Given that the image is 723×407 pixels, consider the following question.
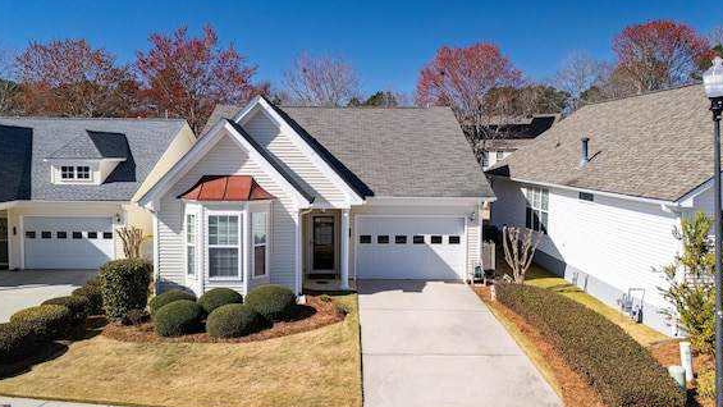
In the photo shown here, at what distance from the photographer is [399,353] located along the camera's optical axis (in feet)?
34.9

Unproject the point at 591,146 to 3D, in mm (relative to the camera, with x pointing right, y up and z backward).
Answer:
(8493, 2104, -17729)

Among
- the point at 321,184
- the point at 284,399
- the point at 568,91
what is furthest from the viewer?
the point at 568,91

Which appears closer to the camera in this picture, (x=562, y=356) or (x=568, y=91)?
(x=562, y=356)

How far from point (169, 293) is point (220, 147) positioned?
4.47m

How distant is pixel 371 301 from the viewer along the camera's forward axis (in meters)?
14.5

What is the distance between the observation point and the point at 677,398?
7.35 m

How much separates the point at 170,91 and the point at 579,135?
31311mm

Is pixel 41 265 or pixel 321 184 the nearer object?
pixel 321 184

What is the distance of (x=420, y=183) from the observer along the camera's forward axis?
55.8 feet

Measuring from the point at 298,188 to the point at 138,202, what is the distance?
15.4 feet

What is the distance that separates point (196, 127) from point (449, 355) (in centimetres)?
3401

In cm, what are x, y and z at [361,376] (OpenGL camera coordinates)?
(0, -343, -949)

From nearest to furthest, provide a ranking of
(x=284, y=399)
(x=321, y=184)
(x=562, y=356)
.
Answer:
(x=284, y=399) → (x=562, y=356) → (x=321, y=184)

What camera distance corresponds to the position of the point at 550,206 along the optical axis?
18.6 metres

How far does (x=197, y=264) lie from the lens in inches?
553

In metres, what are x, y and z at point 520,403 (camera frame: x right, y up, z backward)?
(2.81, -3.55, -8.55)

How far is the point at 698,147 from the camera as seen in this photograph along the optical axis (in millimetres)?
12420

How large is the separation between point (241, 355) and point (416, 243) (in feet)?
27.5

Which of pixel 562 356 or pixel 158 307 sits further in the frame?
pixel 158 307

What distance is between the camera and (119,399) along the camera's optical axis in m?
8.47

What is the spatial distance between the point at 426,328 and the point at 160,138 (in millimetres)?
15462

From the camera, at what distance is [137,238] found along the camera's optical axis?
16.7 metres
